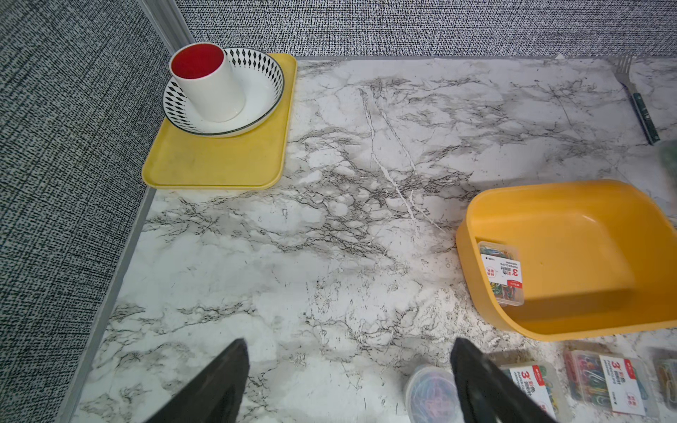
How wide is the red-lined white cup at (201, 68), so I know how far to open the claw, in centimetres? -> 8.0 centimetres
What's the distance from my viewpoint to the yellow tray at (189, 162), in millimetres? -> 381 millimetres
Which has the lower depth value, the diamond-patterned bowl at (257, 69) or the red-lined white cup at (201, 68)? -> the red-lined white cup
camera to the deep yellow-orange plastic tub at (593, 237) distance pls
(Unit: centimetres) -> 33.5 centimetres
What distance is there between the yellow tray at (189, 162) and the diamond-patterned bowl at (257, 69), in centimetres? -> 20.6 centimetres
